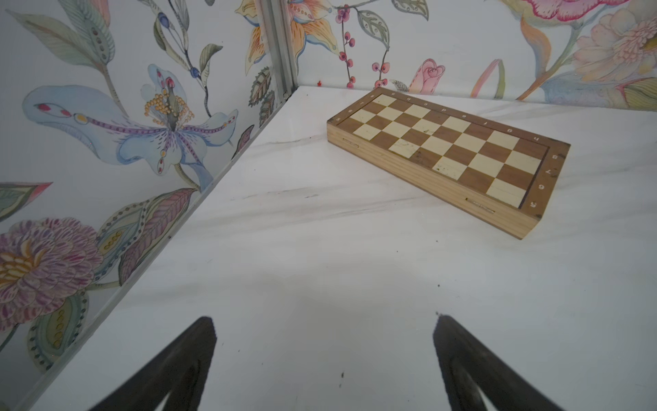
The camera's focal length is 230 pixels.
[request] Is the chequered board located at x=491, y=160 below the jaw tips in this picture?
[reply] No
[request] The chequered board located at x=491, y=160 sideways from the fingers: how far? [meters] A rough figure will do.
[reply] 0.17 meters right
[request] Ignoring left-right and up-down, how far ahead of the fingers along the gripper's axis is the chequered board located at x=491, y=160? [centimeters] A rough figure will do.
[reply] Approx. 16 centimeters
